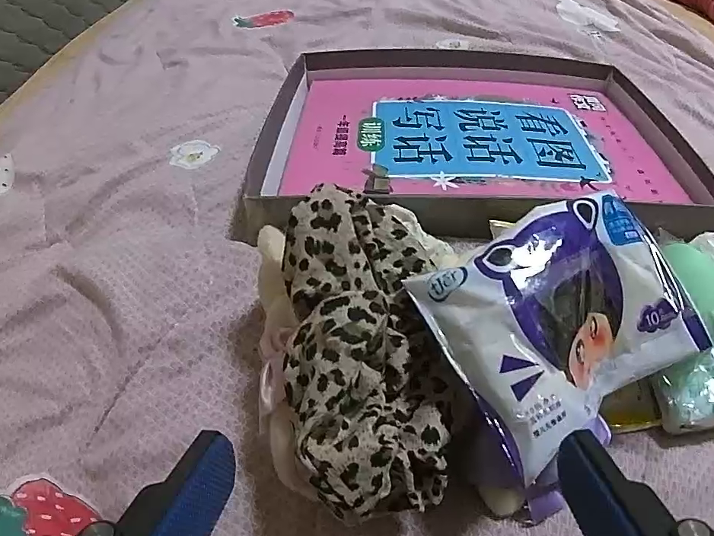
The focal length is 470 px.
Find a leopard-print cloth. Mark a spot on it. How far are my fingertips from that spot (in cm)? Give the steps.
Where the fingertips would meet: at (399, 430), depth ≈ 13.1 cm
Leopard-print cloth: at (368, 376), depth ≈ 13.6 cm
Forward = object depth - fingertip depth = 13.6 - 13.1 = 0.5 cm
Right of the fingertips ≈ -0.9 cm
Down from the fingertips ≈ -1.5 cm
Straight-line distance = √(forward² + right² + down²) = √(0.5² + (-0.9)² + (-1.5)²) = 1.8 cm
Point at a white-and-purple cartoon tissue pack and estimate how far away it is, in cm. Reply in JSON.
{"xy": [572, 307], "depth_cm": 14.6}
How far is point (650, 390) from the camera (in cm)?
20.4
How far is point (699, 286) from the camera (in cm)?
16.9
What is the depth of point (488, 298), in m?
0.142
